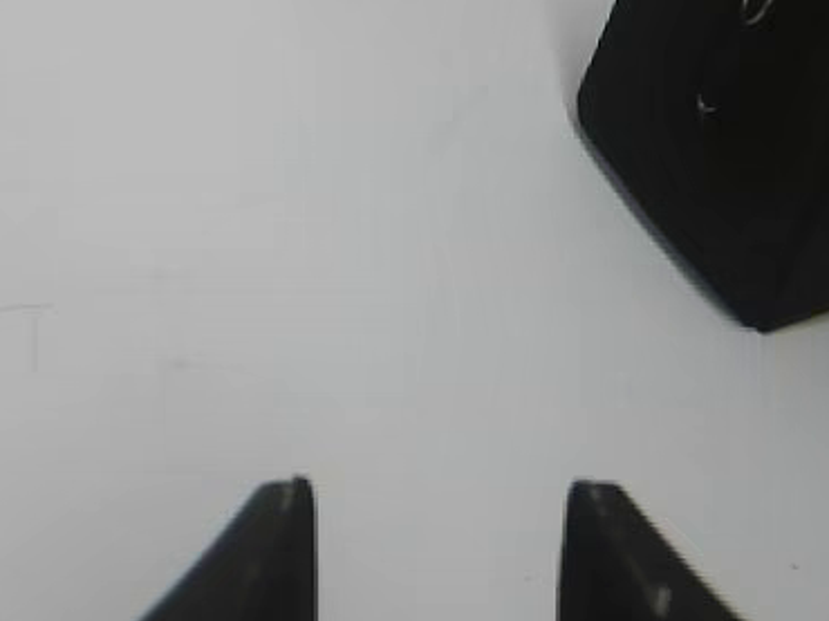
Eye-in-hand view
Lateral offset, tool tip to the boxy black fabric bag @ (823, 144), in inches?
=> Right: 4.5 inches
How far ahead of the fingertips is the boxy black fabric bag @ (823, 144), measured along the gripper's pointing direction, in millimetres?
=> Roughly 214 millimetres
